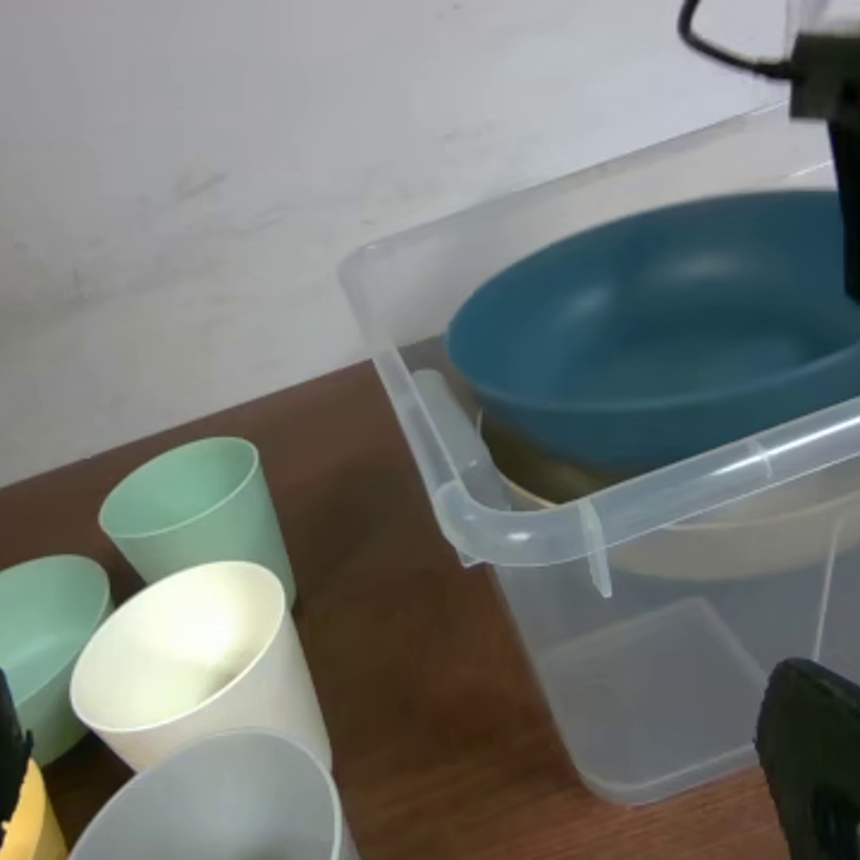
Does the TCP fall short of the blue bowl located at (665, 335) after 10 cm along its heading?
(A) Yes (B) No
Answer: (A)
I need the distance between the fingertips and the teal bowl located at (17, 624).
(A) 12.5 cm (B) 38.5 cm (C) 22.0 cm
Answer: (B)
Q: lateral offset of the blue bowl located at (665, 335) from the end effector's fingertips.
(A) 13.5 cm right (B) 13.5 cm left
Answer: (A)
